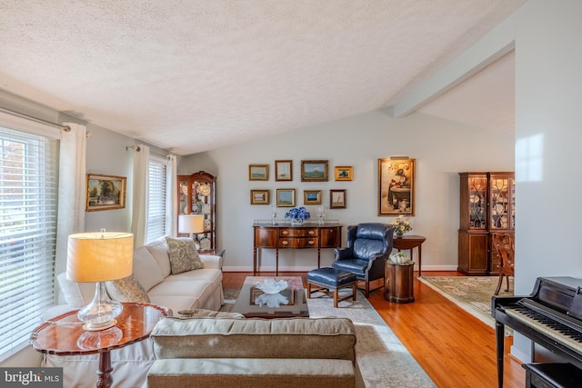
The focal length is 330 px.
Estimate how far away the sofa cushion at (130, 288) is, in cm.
252.5
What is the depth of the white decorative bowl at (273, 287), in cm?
357.0
